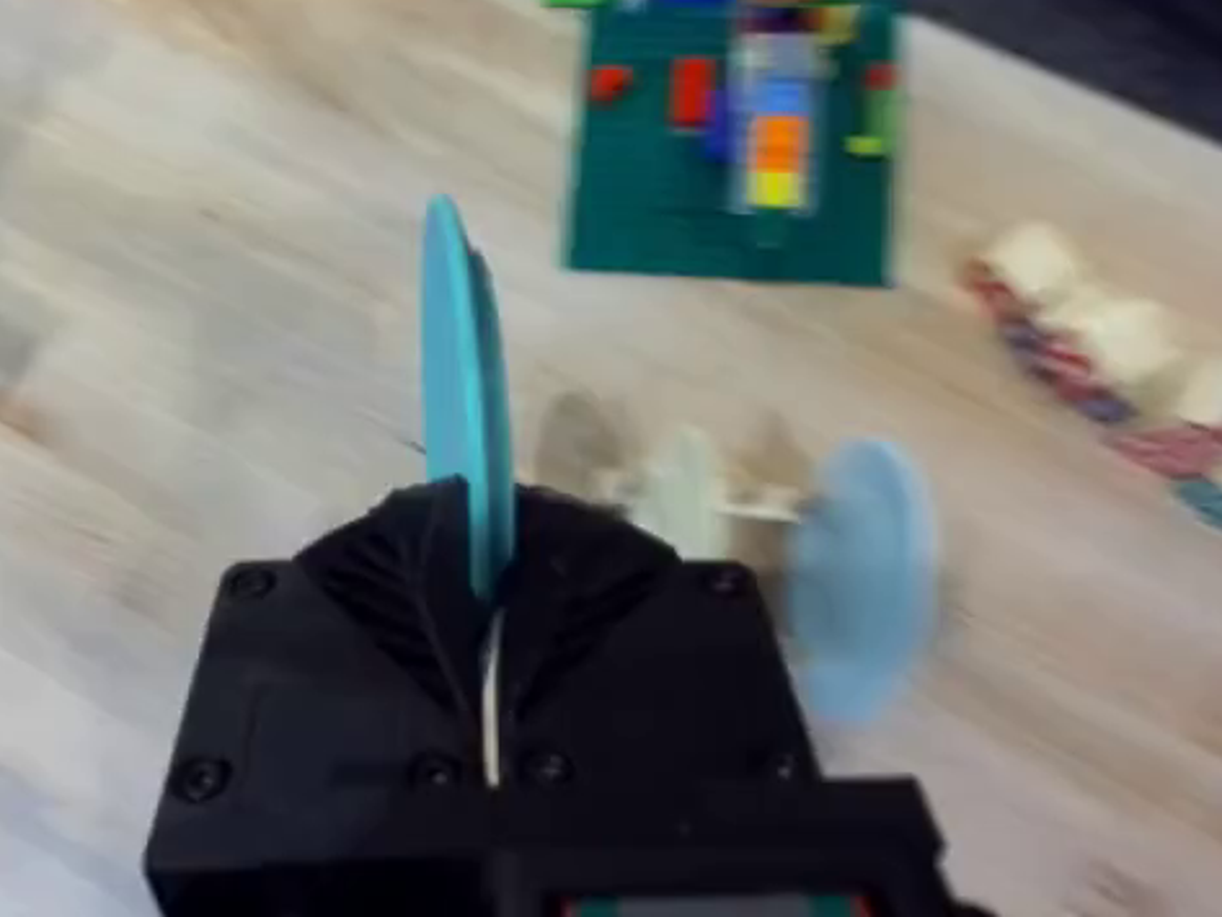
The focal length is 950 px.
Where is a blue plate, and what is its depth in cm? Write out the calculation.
Pixel: (866, 538)
Edges: (854, 723), (869, 441)
Size in pixels = sqrt((869 - 854)^2 + (723 - 441)^2) = 282 px
True size ≈ 10.8 cm
Depth = focal length * true size / size in pixels = 950 * 10.8 / 282 = 36.4 cm
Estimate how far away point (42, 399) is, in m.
0.482
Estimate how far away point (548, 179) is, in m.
0.482
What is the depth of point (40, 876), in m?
0.441
